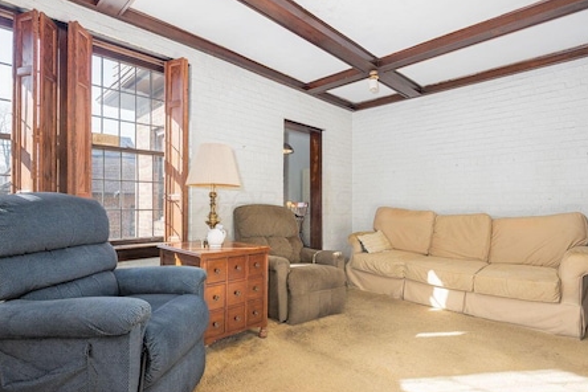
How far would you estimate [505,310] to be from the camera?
3.12 metres

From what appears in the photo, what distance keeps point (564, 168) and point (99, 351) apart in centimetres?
440

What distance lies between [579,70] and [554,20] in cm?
101

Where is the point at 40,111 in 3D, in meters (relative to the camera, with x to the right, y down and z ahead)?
(-1.69, -0.56, 2.15)

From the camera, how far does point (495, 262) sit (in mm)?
3742

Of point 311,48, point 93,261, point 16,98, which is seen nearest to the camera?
point 93,261

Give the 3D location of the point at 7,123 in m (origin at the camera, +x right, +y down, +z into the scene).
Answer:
(-2.00, -0.50, 2.23)

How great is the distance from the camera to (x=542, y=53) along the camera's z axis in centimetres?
370

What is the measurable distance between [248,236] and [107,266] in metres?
1.63

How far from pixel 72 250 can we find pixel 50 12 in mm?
1792

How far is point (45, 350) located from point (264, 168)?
2.92 m

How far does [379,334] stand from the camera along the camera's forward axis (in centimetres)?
279

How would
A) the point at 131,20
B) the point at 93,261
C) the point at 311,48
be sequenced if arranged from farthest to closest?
1. the point at 311,48
2. the point at 131,20
3. the point at 93,261

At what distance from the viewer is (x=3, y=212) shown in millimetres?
1437

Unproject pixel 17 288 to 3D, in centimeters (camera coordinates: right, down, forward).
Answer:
(-123, 41, 142)

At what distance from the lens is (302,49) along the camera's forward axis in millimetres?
3431

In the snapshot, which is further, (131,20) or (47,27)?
(131,20)

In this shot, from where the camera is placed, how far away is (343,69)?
3960 millimetres

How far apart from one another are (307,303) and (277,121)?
2.20 m

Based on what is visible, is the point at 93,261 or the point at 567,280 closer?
the point at 93,261

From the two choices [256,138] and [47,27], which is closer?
[47,27]

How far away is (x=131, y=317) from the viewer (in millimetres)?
1219

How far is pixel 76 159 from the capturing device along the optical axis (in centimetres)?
232
